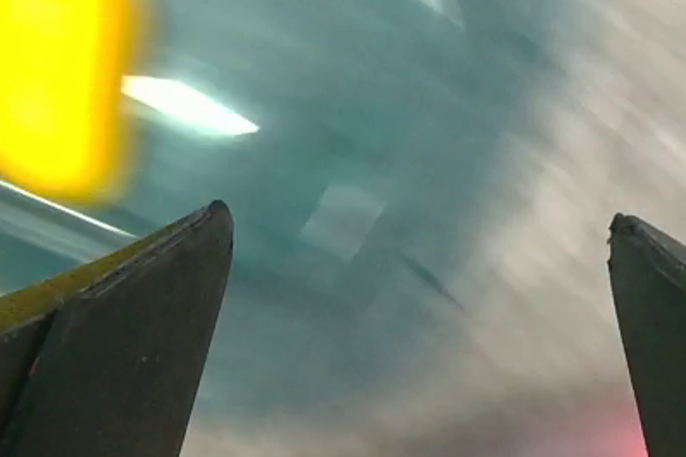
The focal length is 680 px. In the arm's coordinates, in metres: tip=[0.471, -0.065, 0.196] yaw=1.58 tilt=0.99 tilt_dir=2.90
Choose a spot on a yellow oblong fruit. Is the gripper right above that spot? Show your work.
Yellow oblong fruit: pixel (26, 38)
Going straight down, the gripper lands at: (301, 206)
Error right in the picture ≈ -0.108 m
Error up in the picture ≈ 0.062 m
Picture right, in the arm's axes = (cos(yaw), sin(yaw)) = (cos(1.58), sin(1.58)) = (-0.009, 1.000)
Picture up, in the arm's axes = (-sin(yaw), cos(yaw)) = (-1.000, -0.009)
Move = error right × picture right + error up × picture up = -0.108 × (-0.009, 1.000) + 0.062 × (-1.000, -0.009) = (-0.061, -0.109) m
Target = tip + move = (0.471, -0.065) + (-0.061, -0.109) = (0.410, -0.174) m
Distance to move = √((-0.061)² + (-0.109)²) = 0.125 m
Lined up (within 0.02 m)? 0.125 ≥ 0.02, so no
